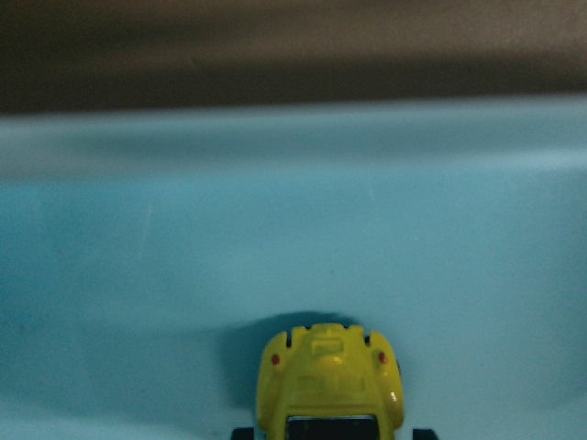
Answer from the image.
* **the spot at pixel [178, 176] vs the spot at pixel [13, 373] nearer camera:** The spot at pixel [178, 176]
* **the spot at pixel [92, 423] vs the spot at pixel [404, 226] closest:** The spot at pixel [404, 226]
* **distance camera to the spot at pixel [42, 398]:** 164 millimeters
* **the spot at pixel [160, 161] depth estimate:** 136 millimeters
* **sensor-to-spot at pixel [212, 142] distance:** 134 millimeters
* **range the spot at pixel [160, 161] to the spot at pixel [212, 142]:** 18 millimeters
